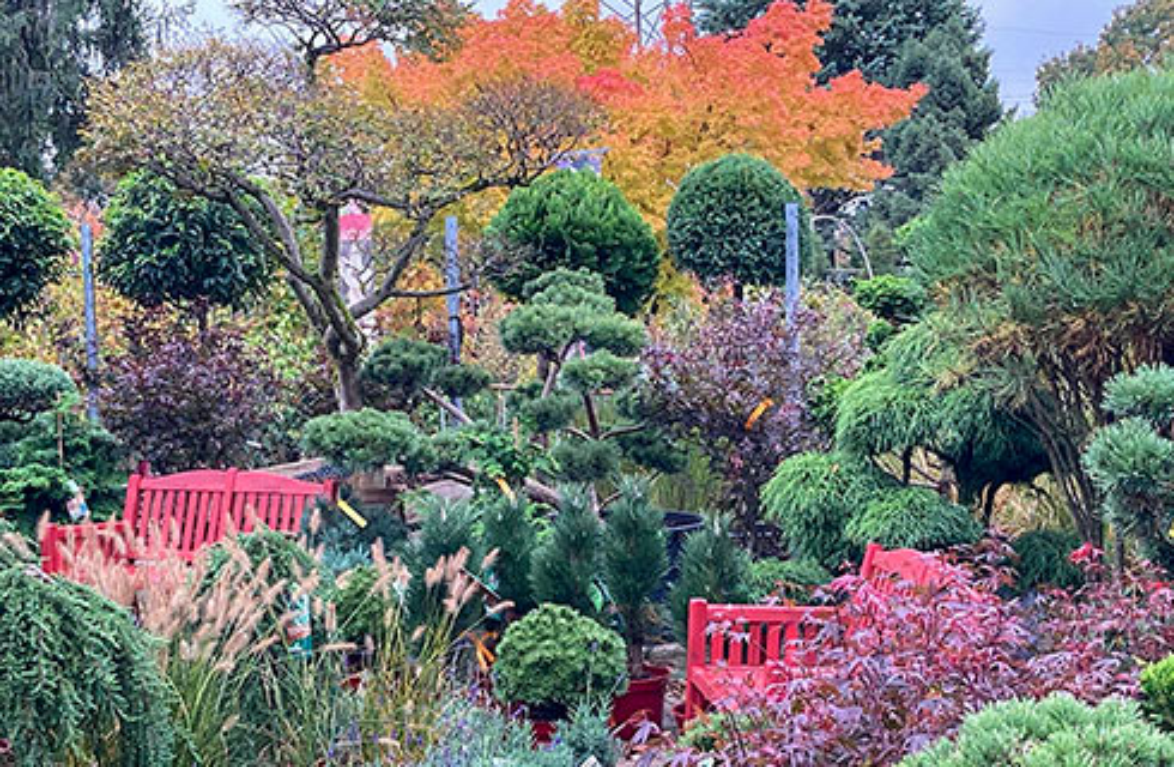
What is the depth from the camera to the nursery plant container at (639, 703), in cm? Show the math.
Edges: (643, 666), (633, 736)
Physical size across the line of sight ≈ 26.9 cm
Size in pixels = √((643 − 633)² + (736 − 666)²) = 71 px
Focal length ≈ 1280 px
Distance = focal length × physical size / size in pixels = 1280 × 26.9 / 71 = 485.0 cm
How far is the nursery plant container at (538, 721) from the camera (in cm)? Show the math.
Edges: (507, 709), (567, 709)
Physical size across the line of sight ≈ 20.4 cm
Size in pixels = 567 − 507 = 60 px
Distance = focal length × physical size / size in pixels = 1280 × 20.4 / 60 = 435.2 cm
